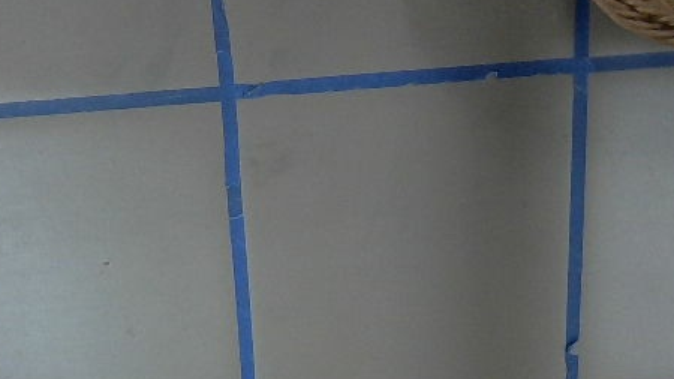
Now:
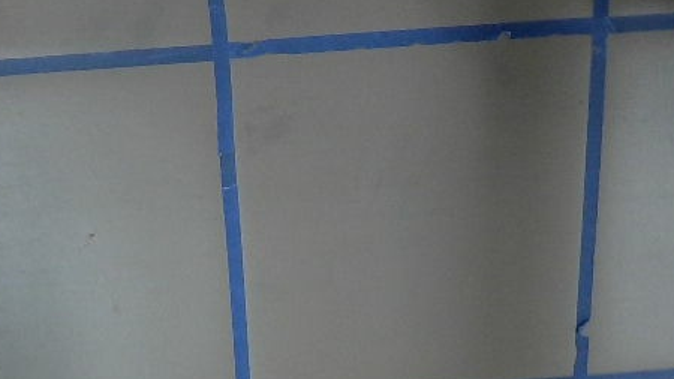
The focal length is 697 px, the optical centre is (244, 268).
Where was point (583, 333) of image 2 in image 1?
[572, 352]
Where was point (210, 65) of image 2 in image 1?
[218, 105]
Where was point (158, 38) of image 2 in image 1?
[169, 80]
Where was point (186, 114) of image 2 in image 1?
[195, 150]
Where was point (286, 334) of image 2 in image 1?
[290, 355]
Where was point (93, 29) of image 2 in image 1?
[109, 72]
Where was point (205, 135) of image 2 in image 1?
[213, 169]
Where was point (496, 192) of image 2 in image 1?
[487, 220]
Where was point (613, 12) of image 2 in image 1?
[592, 53]
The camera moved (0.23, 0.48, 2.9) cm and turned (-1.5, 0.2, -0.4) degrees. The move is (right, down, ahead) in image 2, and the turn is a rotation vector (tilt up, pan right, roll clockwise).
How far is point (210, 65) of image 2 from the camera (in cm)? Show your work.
Same point in image 1: (218, 105)
Lens distortion: small
Corrected for the turn = (218, 105) rotated by (1.5, -0.2, 0.4) degrees = (217, 85)
Parallax in y = 85 - 65 = 20 px
Pixels from centre = 85 - 268 = -183 px
Depth = (focal length * move down - pixels from centre * move ahead) / parallax = (697 * 0.48 - (-183) * 2.9) / 20 = (334.56 - (-530.7)) / 20 = 865.26 / 20 = 43.3 cm
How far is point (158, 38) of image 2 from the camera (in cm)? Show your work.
Same point in image 1: (169, 80)
Lens distortion: small
Corrected for the turn = (169, 80) rotated by (1.5, -0.2, 0.4) degrees = (167, 60)
Parallax in y = 60 - 38 = 22 px
Pixels from centre = 60 - 268 = -208 px
Depth = (focal length * move down - pixels from centre * move ahead) / parallax = (697 * 0.48 - (-208) * 2.9) / 22 = (334.56 - (-603.2)) / 22 = 937.76 / 22 = 42.6 cm
